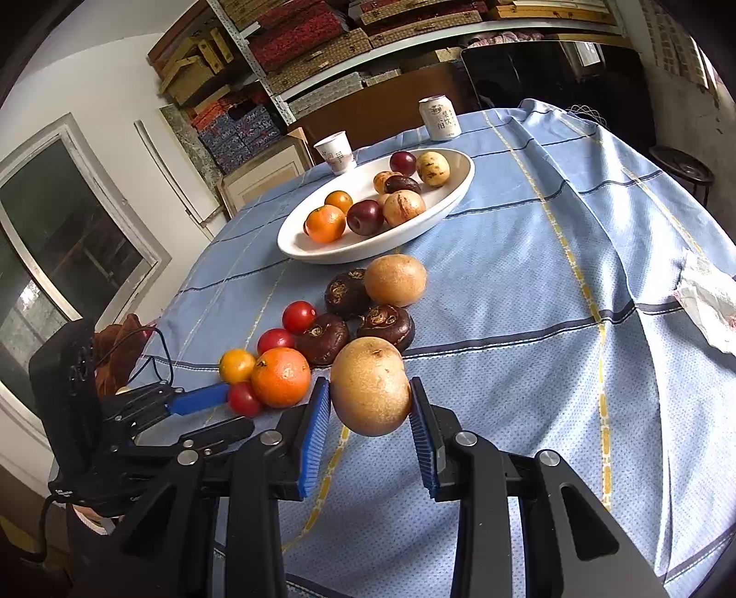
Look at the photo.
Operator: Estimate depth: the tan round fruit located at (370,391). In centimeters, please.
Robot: 10.7 cm.
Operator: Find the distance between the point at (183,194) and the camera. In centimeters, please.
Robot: 127.0 cm.
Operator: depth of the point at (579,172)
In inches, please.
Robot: 9.3 in.
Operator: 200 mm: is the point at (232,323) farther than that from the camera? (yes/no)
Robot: Yes.
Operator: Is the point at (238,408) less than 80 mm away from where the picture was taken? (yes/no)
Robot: No.
